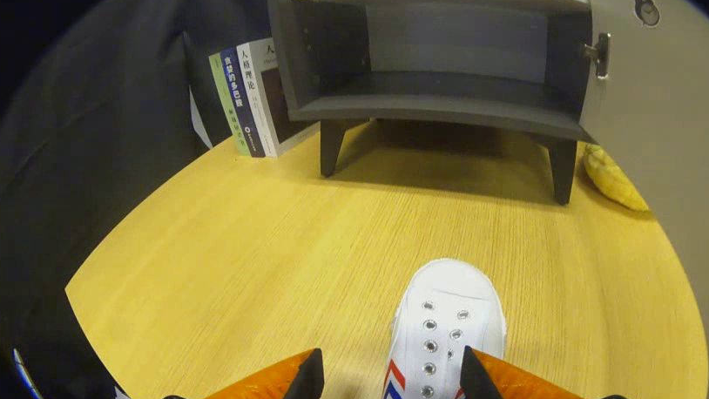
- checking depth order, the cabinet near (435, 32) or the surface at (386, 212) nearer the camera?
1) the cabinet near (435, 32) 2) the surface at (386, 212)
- 2
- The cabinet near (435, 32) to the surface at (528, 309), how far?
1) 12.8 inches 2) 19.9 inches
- 2
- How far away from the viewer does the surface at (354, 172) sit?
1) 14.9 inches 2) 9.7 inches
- 1
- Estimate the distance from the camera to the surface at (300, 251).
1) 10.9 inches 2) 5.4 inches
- 1
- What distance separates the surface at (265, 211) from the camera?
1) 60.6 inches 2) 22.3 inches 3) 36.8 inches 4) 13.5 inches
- 4
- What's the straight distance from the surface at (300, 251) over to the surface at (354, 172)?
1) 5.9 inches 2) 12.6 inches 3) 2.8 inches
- 1
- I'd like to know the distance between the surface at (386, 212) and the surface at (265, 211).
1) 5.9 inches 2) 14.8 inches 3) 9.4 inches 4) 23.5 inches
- 1
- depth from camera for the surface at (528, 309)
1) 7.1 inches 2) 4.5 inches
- 1
